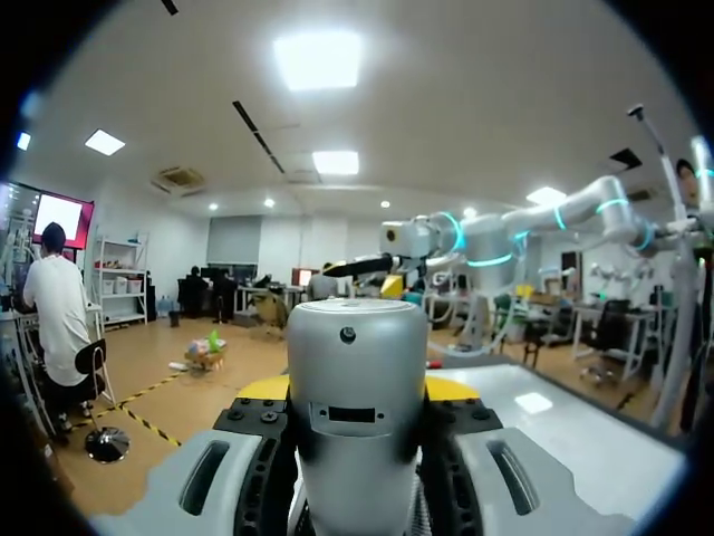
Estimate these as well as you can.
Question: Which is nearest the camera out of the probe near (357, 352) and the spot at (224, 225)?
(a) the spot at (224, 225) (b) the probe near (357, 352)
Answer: (b)

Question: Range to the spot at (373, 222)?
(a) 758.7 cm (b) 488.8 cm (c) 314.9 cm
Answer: (b)

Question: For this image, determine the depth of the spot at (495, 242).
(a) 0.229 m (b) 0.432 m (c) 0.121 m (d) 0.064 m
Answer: (b)

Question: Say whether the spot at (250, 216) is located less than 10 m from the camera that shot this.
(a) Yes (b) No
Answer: (a)

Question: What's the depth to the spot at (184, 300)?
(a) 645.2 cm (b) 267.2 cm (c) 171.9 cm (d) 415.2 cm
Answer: (d)

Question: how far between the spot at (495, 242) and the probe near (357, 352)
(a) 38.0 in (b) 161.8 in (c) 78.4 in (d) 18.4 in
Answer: (d)

